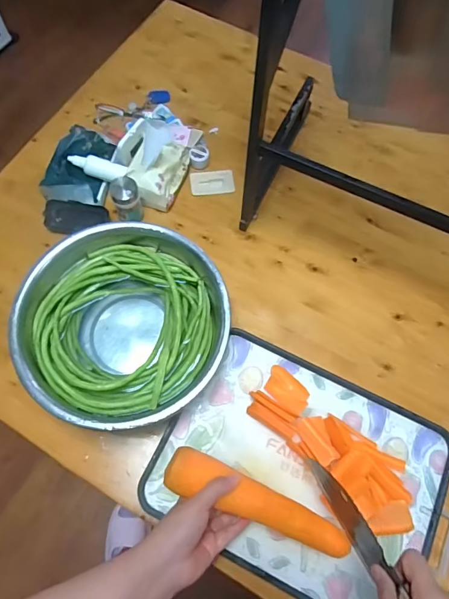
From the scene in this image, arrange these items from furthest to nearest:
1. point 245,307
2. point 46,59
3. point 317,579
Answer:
1. point 46,59
2. point 245,307
3. point 317,579

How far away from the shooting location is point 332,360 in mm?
668

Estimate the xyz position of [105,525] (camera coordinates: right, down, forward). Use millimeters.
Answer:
(-341, 646, 1194)

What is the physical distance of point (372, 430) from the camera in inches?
24.07

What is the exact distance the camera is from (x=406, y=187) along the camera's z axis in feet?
2.612

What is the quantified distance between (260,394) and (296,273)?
227mm

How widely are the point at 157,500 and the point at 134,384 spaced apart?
6.40 inches

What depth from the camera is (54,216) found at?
729 millimetres

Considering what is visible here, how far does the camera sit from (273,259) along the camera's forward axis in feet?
2.373

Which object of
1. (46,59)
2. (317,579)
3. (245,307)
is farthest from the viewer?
(46,59)

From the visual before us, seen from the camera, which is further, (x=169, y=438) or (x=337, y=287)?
(x=337, y=287)

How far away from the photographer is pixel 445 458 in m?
0.599

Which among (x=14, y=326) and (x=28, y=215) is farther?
(x=28, y=215)

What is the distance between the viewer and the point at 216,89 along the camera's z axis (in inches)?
33.00

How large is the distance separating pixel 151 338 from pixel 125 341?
1.62 inches

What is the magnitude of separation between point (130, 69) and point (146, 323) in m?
0.535

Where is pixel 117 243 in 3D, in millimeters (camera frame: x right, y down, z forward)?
(-165, -87, 641)

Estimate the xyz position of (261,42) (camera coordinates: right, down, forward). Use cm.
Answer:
(3.7, -25.8, 41.9)

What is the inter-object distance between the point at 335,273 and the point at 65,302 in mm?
438

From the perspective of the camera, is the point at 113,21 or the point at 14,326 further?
the point at 113,21

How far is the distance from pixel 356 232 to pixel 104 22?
1.989m

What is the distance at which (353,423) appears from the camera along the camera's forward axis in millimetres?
614

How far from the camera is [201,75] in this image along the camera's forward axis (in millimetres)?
846
